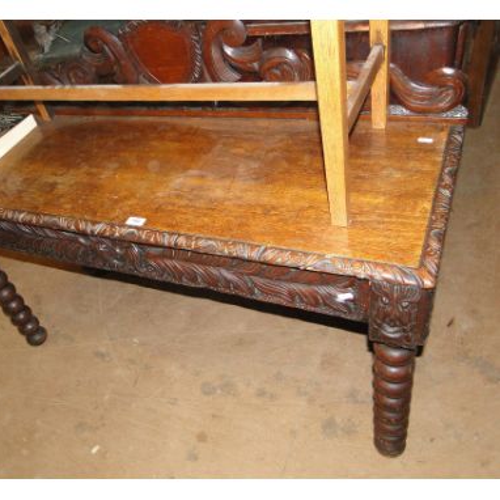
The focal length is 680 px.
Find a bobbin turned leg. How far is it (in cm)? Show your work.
Pixel: (395, 356)
Opposite edges: (388, 456), (401, 284)
Size in pixels = √((401 − 388)² + (456 − 284)²) = 172 px
True size ≈ 46.0 cm
Distance from the camera = focal length × true size ÷ size in pixels = 680 × 46.0 ÷ 172 = 181.9 cm
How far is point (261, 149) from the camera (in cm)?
213.2
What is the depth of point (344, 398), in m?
2.438
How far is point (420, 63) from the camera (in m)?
2.126
